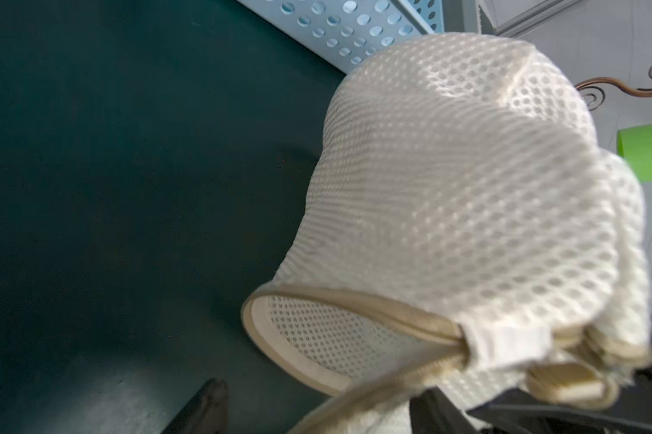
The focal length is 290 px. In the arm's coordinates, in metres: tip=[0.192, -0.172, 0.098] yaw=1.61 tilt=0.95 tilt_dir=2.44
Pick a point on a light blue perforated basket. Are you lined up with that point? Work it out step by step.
Light blue perforated basket: at (346, 20)
Spot straight below the gripper: (319, 397)
Offset right in the image ≈ 0.065 m
Offset up in the image ≈ 0.208 m
Image right, in the arm's axes = (cos(yaw), sin(yaw)) = (cos(1.61), sin(1.61)) = (-0.039, 0.999)
Image up, in the arm's axes = (-sin(yaw), cos(yaw)) = (-0.999, -0.039)
Move = offset right · image right + offset up · image up = 0.065 · (-0.039, 0.999) + 0.208 · (-0.999, -0.039) = (-0.210, 0.057) m
New position = tip + move = (0.192, -0.172) + (-0.210, 0.057) = (-0.018, -0.115) m
Length of the move = √((-0.210)² + 0.057²) = 0.218 m
Lined up (within 0.02 m)? 0.218 ≥ 0.02, so no
